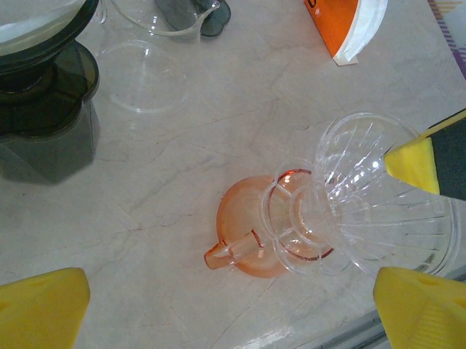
hand lateral shift for the dripper located at <277, 216>	right 37 mm
axial distance tip to the dripper located at <277, 216>	114 mm
